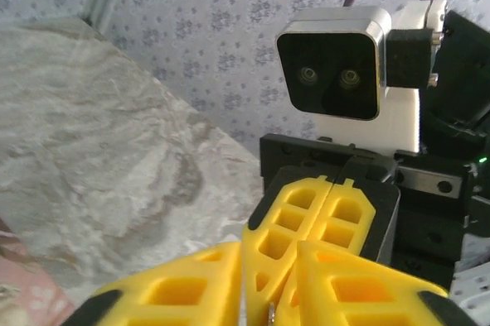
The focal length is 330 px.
Operator: How much distance separates the camera from the key at column 270, row 320? (in inches) A rough figure will do. Say it as you would aloud.
Robot: four inches
Operator: The key at column 270, row 320: does the gripper go up or down in its camera picture to point straight at it?
Robot: down
